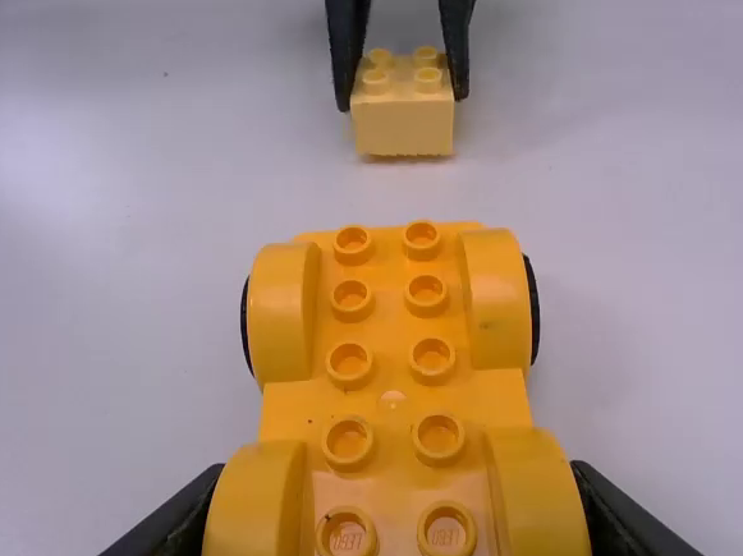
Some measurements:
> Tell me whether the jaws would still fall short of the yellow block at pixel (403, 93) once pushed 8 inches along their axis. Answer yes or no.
No
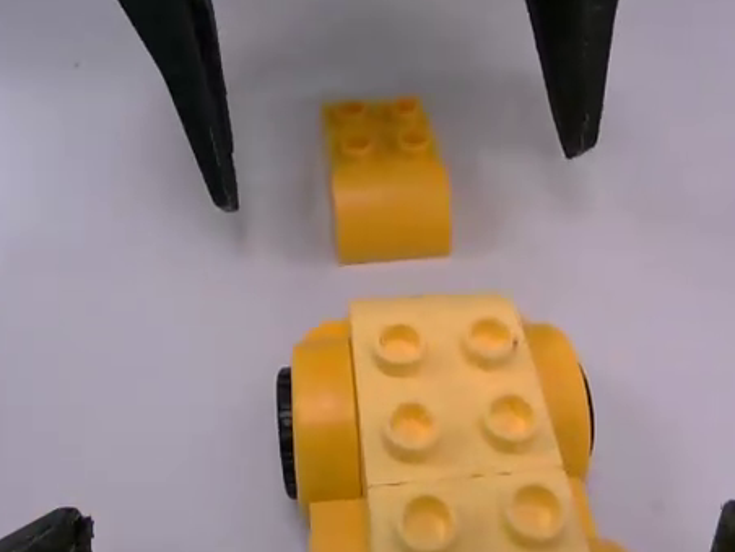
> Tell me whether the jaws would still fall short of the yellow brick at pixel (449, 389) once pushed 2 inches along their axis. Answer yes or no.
No
